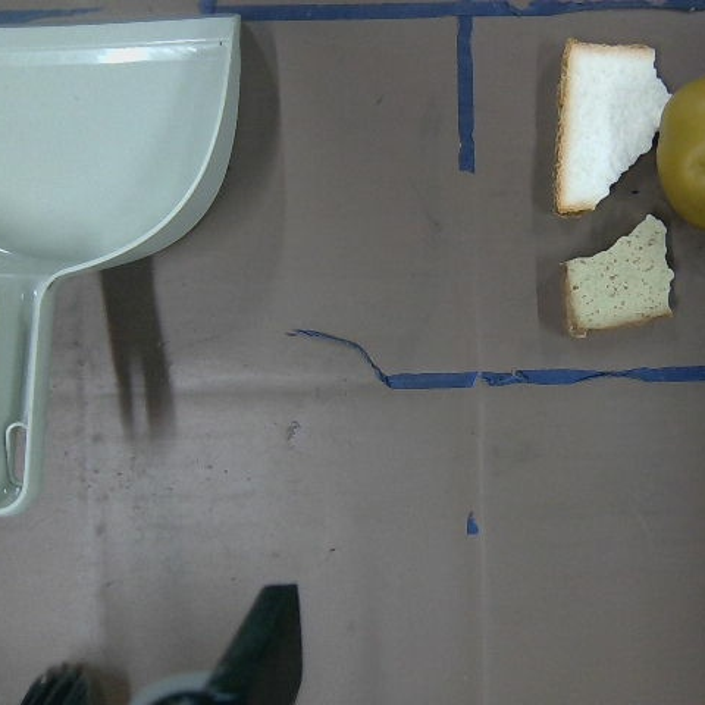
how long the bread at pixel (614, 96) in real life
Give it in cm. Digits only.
9.4
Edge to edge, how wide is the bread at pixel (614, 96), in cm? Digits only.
6.0
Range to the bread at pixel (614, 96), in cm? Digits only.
42.4
